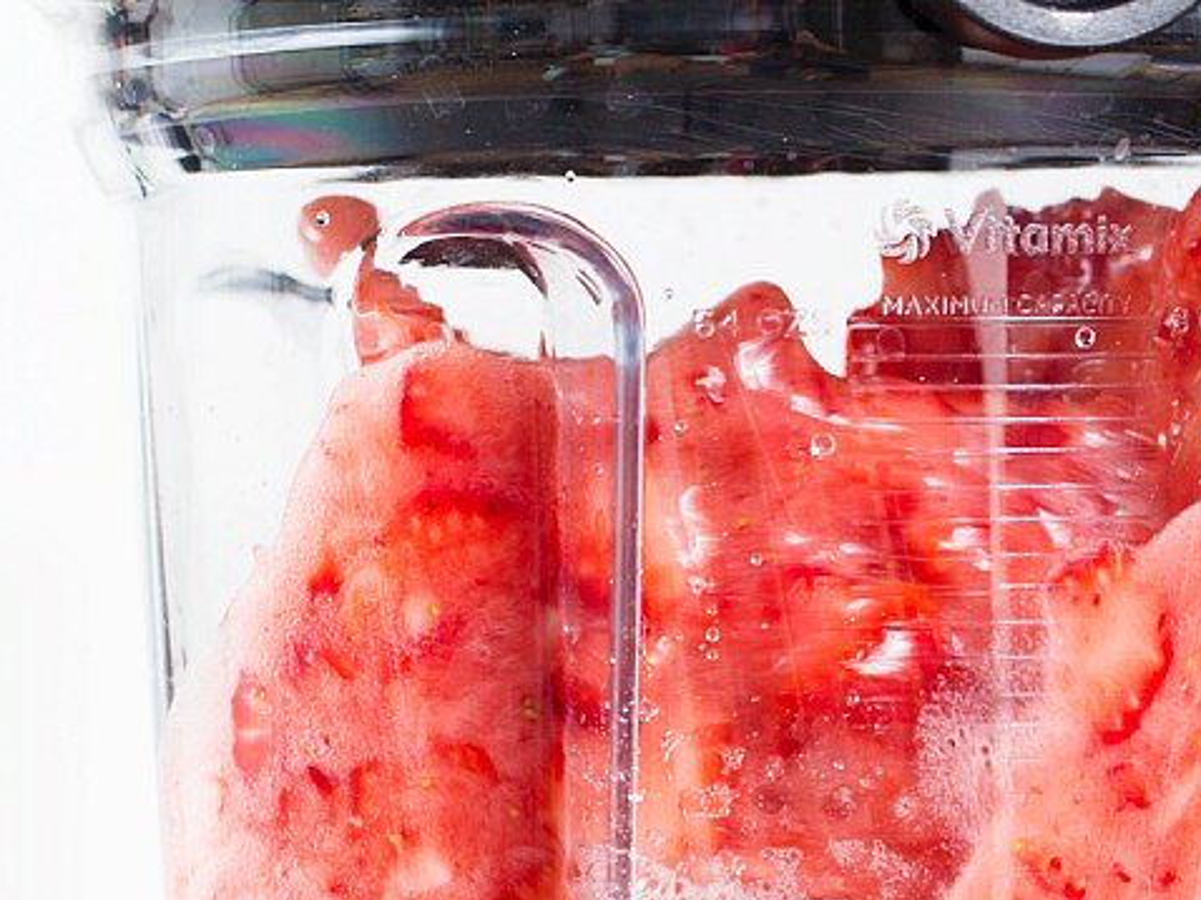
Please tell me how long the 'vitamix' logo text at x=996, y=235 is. Estimated 33 mm.
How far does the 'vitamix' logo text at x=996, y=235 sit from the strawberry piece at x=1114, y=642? They're about 56 mm apart.
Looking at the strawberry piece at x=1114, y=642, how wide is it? roughly 15 mm
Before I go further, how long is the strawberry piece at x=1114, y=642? Approximately 24 mm.
